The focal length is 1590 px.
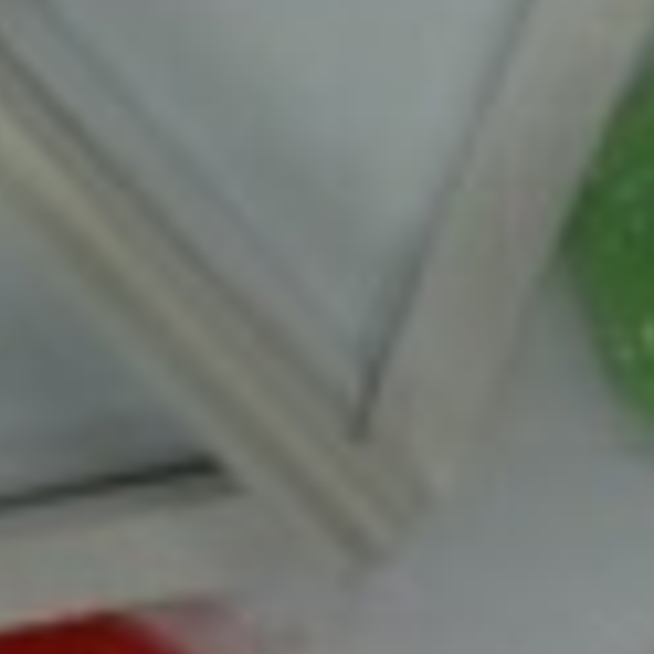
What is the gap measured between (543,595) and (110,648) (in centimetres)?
4.6

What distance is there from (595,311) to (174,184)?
0.04m

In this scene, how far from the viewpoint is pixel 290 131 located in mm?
156

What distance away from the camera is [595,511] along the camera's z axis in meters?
0.17

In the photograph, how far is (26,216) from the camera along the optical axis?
142 millimetres

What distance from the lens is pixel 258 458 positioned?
0.15 meters

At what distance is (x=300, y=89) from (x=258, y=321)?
23mm

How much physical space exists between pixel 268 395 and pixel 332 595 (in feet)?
0.10

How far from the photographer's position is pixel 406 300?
15.9 cm

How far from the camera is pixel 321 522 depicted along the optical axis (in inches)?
6.03

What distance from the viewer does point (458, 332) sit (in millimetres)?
155

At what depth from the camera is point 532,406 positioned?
164 millimetres

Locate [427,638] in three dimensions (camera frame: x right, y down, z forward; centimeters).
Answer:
(1.1, 3.4, 17.3)

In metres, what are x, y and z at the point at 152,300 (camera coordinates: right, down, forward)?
(-0.016, -0.002, 0.148)

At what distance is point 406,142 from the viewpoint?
155 millimetres

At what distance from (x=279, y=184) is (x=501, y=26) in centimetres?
2.6

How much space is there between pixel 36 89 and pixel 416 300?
0.133 feet

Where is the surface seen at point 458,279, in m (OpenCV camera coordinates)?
(0.013, -0.005, 0.153)
